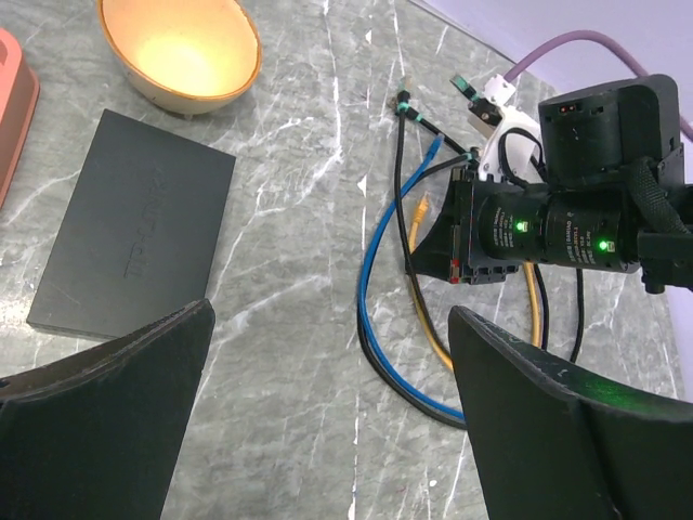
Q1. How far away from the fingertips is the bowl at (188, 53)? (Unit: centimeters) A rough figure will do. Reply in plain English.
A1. Looks like 31 centimeters.

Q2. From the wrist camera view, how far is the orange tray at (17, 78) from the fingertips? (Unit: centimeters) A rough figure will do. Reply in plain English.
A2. I'd put it at 28 centimeters.

